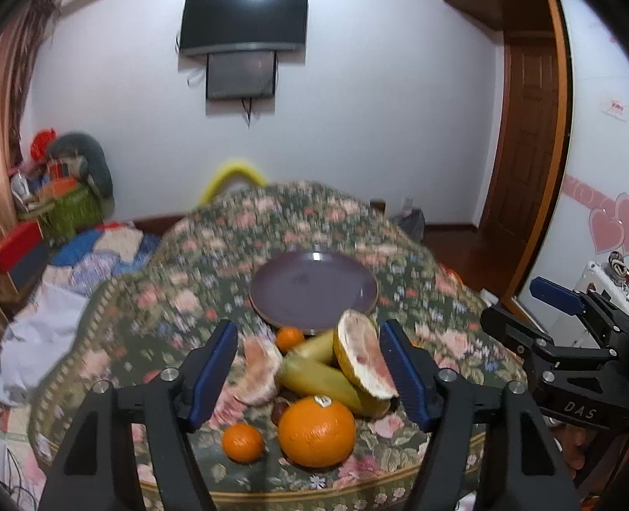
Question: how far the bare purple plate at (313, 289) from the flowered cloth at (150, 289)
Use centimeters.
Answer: Roughly 26.7 cm.

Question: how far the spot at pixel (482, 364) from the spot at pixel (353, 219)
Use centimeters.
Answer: Roughly 51.5 cm.

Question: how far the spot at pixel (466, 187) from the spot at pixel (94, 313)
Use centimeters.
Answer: Roughly 246.7 cm.

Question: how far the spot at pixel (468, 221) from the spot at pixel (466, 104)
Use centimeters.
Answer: Roughly 110.6 cm.

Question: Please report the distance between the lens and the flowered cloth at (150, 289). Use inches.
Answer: Roughly 13.9 in.

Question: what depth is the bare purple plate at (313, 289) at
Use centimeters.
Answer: Roughly 39.7 cm.

